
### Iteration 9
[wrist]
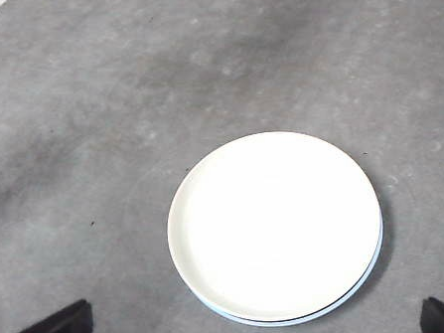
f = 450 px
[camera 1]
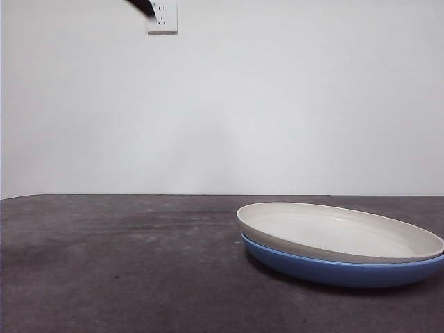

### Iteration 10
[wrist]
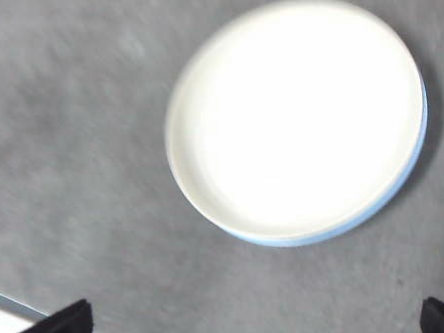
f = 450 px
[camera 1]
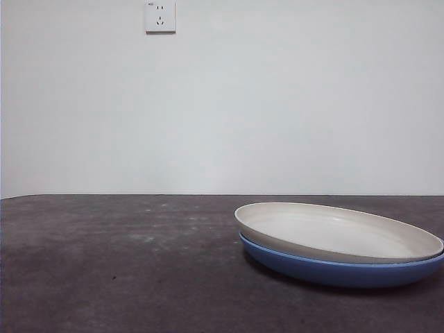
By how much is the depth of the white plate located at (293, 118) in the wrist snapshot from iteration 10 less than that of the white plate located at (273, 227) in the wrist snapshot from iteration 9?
8 centimetres.
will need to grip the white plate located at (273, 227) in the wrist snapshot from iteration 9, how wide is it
About 20 centimetres.
